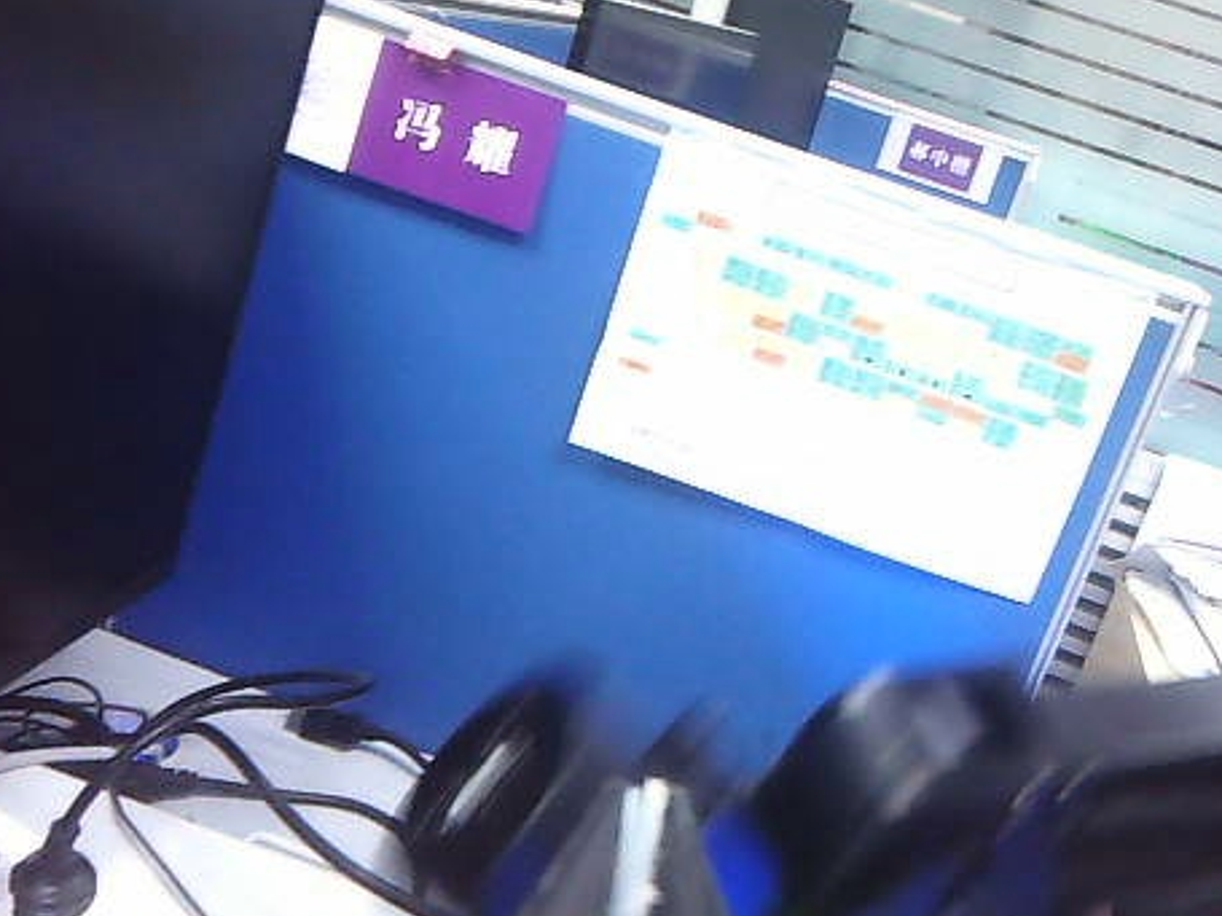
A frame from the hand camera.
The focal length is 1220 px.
Give me a length estimate for the purple sign near (460, 138).
[A] 10.7 centimeters
[B] 5.5 centimeters
A

Would a 10 centimeters slot accommodate the purple sign near (460, 138) widthwise?
[A] Yes
[B] No
A

What is the distance between the camera and the purple sign near (460, 138)?
[A] 66.9 centimeters
[B] 711.9 centimeters
[C] 323.7 centimeters
[D] 147.2 centimeters
A

